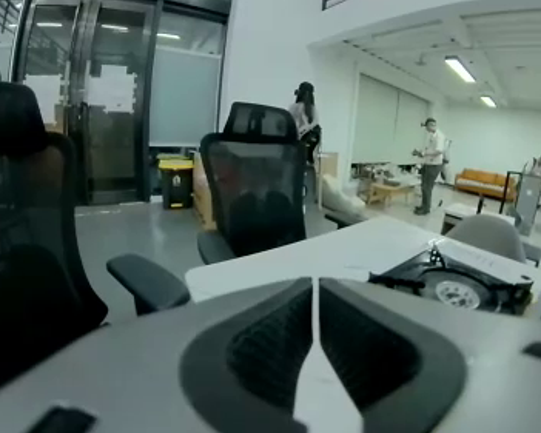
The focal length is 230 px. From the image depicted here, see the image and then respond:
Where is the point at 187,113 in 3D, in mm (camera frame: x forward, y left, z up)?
(2750, 1099, 1261)

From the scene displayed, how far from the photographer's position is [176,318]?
80 millimetres

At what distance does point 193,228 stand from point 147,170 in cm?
105.0

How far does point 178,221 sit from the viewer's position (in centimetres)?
255.0

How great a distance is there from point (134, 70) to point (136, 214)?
165.9 cm

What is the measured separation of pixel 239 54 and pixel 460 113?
17.270 ft

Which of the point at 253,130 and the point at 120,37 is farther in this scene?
the point at 120,37

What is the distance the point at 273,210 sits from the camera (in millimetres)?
1086

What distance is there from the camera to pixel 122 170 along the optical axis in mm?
2643

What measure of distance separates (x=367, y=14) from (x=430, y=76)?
9.906 ft

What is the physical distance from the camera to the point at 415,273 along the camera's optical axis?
32.5 centimetres

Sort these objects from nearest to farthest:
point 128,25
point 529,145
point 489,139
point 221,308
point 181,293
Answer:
point 221,308, point 181,293, point 128,25, point 529,145, point 489,139

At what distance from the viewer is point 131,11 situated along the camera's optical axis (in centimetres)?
191.8

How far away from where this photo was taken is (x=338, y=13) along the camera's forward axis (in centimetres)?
212.4

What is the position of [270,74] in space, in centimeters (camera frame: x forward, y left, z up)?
(269.5, 5.6, 183.9)

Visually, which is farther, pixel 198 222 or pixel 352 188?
pixel 352 188

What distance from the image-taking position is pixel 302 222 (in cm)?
116.5

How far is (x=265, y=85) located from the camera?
107.34 inches

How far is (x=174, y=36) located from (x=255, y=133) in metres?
2.498

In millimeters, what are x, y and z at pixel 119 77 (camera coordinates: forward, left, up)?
(2214, 1816, 1474)

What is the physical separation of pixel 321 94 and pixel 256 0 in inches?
64.38

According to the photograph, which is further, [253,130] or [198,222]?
[198,222]

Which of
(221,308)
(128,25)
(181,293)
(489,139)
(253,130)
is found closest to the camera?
(221,308)
